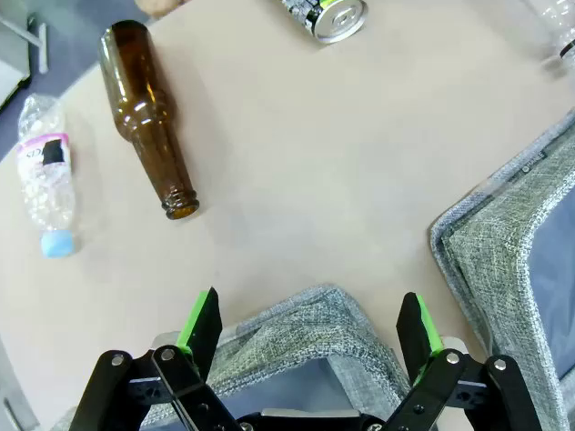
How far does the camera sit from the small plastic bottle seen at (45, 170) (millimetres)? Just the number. 242
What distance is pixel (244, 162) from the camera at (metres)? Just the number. 0.260
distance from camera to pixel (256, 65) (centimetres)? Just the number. 27.4
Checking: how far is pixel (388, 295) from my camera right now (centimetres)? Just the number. 23.7
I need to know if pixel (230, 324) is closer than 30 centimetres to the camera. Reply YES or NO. YES
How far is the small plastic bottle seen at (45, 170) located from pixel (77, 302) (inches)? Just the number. 4.8
